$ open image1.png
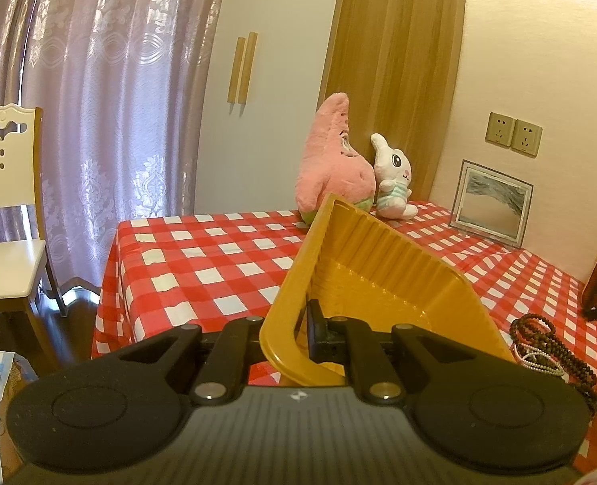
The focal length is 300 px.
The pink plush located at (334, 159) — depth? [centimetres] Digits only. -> 49.2
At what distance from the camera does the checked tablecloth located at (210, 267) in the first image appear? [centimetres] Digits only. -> 35.5
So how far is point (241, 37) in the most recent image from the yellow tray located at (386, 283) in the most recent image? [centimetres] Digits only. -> 85.4
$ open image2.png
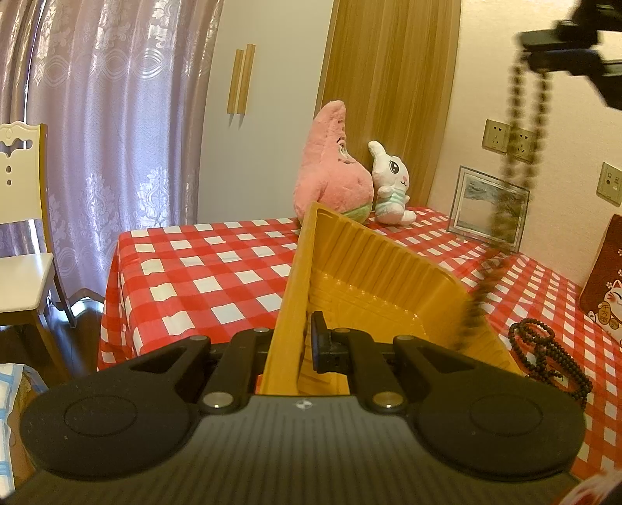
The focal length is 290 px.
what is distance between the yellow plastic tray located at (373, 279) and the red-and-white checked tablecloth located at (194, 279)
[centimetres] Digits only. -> 21.0
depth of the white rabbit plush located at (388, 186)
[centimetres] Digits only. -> 60.9
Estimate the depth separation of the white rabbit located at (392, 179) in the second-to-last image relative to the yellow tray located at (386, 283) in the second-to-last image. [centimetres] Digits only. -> 27.1
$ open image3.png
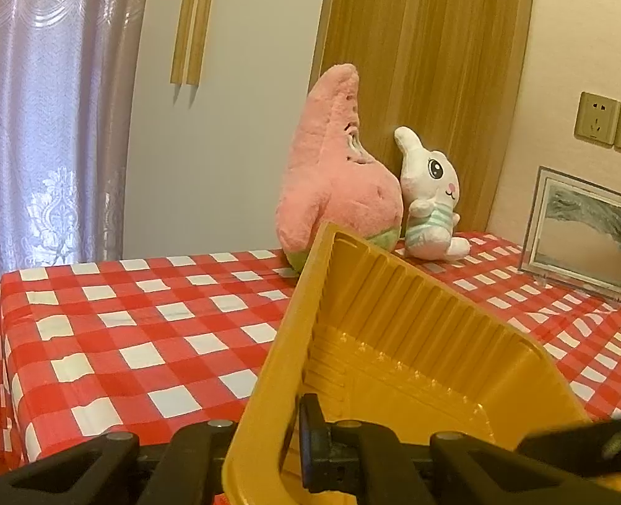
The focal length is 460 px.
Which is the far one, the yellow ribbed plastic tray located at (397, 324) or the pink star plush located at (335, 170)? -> pink star plush
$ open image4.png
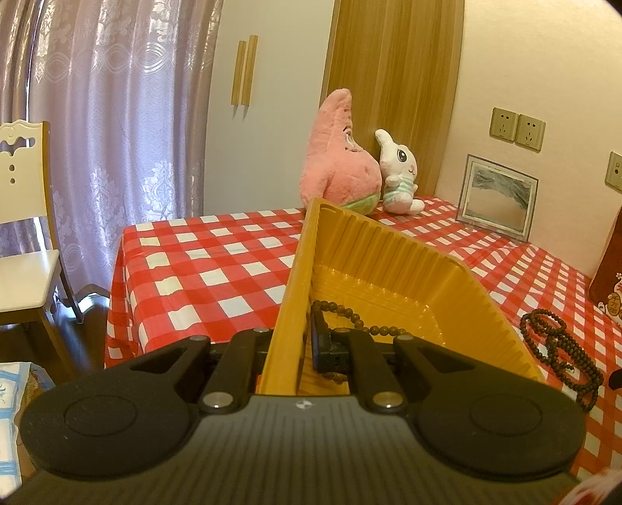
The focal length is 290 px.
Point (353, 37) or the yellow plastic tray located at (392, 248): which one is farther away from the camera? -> point (353, 37)
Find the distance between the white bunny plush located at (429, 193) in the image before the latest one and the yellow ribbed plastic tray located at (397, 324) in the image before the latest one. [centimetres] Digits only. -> 33.8
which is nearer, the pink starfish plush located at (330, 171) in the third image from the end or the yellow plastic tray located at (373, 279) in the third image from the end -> yellow plastic tray
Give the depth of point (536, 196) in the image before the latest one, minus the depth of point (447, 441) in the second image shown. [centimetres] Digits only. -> 64.1
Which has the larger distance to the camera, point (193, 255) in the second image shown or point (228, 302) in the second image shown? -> point (193, 255) in the second image shown
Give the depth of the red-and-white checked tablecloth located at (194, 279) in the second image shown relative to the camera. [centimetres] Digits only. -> 32.8
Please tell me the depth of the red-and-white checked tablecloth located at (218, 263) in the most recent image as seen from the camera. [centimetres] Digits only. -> 34.8
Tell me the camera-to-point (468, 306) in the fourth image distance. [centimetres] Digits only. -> 26.2
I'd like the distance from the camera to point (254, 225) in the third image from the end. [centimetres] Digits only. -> 52.5
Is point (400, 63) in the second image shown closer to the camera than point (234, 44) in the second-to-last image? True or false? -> True.
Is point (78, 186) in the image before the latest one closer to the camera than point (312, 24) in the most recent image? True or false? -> False.
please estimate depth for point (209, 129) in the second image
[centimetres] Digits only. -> 105.8
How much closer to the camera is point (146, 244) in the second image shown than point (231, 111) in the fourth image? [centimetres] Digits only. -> 50.3
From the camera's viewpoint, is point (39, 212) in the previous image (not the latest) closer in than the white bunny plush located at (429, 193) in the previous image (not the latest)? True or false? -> False.
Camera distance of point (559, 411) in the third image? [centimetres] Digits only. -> 26.7
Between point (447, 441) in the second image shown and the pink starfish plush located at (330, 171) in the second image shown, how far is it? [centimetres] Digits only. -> 46.6
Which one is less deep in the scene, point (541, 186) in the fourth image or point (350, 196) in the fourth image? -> point (350, 196) in the fourth image
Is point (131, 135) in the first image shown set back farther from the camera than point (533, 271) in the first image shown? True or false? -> True.
